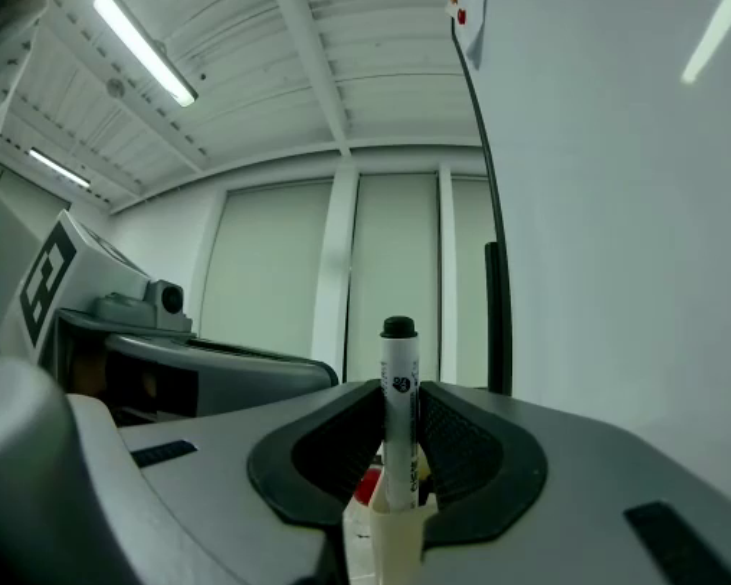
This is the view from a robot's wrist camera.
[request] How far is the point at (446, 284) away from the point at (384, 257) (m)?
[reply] 0.60
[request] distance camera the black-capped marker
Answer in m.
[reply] 0.09
